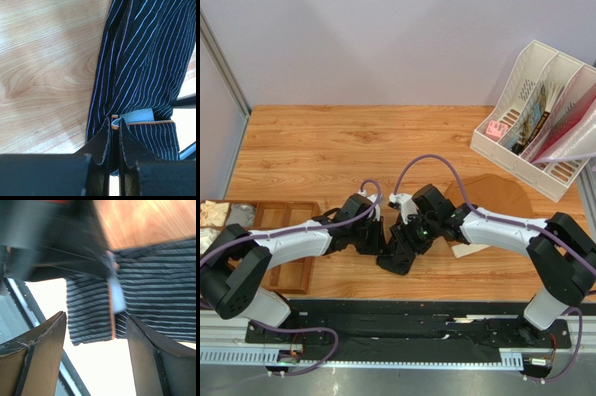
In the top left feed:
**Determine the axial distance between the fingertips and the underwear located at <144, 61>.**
~3.3 cm

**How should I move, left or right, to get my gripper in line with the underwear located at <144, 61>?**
right

